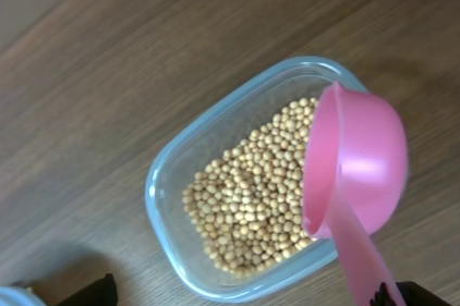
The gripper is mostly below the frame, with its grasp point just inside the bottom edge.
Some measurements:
**How far should I advance the hand so its fingertips are level with the pink plastic scoop (metres)? Just the number.**
0.087

**How far forward must the end effector still travel before its fingertips come level with the bowl seen at [298, 77] (metres)? Just the number.**
0.164

**The pink plastic scoop right of the gripper? True or false?**
True.

**In the photo, does the bowl seen at [298, 77] appear to the left of the hand? True or false?**
False.

